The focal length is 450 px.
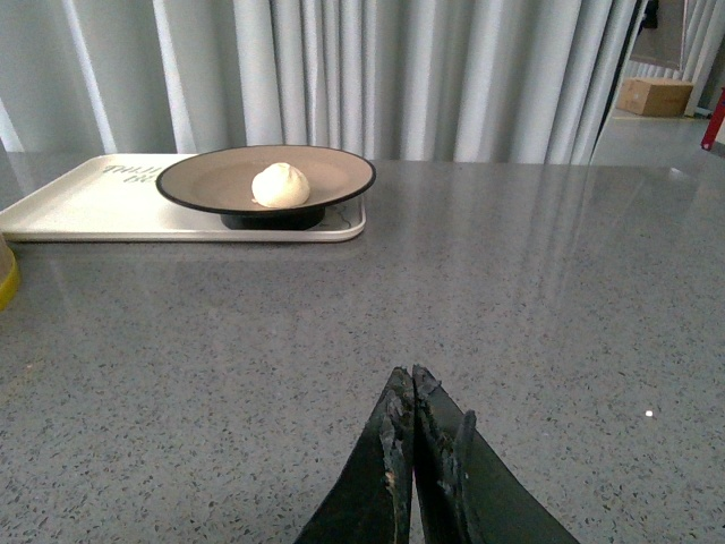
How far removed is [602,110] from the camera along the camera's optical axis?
67.7cm

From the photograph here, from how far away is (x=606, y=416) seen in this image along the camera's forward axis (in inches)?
10.18

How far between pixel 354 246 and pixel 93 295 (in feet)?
0.751

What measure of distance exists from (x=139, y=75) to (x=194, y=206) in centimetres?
42.3

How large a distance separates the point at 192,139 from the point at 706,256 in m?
0.680

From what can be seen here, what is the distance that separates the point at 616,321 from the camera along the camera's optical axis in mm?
343

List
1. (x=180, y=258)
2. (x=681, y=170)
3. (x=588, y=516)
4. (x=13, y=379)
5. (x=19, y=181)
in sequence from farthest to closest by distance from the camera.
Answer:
(x=681, y=170), (x=19, y=181), (x=180, y=258), (x=13, y=379), (x=588, y=516)

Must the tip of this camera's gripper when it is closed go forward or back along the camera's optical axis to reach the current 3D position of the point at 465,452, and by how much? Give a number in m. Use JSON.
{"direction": "back", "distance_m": 0.029}

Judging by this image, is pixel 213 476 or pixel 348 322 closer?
pixel 213 476

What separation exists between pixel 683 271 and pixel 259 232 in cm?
39.7

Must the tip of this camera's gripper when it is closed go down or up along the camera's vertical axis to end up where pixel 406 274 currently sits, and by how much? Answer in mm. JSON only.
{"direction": "up", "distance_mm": 25}

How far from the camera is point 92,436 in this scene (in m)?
0.241

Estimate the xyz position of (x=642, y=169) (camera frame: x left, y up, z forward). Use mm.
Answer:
(-427, 165, 682)

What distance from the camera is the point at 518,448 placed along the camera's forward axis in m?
0.239

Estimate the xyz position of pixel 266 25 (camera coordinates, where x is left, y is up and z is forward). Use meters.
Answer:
(0.131, 0.344, 0.610)

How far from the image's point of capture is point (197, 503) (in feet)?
0.684

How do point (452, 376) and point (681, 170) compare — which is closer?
point (452, 376)

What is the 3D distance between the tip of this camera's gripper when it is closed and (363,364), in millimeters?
197

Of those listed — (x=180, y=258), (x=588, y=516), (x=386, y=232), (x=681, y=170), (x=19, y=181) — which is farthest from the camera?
(x=681, y=170)

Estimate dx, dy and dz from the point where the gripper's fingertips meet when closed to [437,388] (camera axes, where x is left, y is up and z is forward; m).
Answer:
(-0.007, 0.001, -0.012)

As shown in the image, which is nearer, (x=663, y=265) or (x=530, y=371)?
(x=530, y=371)

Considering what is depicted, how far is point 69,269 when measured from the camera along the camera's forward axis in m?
0.398

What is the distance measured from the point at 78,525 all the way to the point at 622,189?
2.184ft

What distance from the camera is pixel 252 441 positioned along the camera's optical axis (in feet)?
0.786

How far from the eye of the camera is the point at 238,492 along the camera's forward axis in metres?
0.214

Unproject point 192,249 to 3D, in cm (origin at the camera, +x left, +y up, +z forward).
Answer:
(16.4, 2.7, 43.2)

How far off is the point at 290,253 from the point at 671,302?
33.1 centimetres
